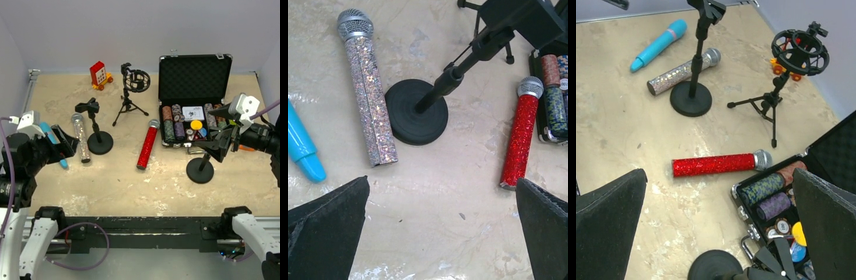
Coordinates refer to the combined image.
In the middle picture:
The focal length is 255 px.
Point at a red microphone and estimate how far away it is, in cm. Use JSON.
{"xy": [519, 141], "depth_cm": 46.3}
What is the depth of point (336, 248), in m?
0.105
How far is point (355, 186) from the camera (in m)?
0.126
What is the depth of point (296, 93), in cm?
34.4
